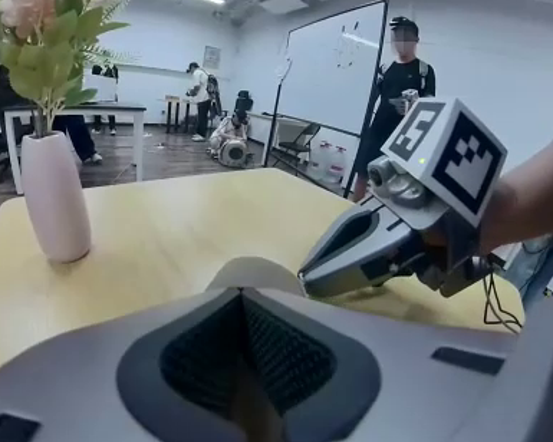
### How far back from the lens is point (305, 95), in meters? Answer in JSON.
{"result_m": 1.711}

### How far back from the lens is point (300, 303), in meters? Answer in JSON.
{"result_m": 0.097}

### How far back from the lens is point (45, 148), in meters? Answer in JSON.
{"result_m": 0.109}

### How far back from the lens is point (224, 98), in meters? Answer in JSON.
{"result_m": 5.200}

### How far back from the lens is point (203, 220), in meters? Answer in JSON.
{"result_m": 0.300}

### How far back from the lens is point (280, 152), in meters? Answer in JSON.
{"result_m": 3.593}

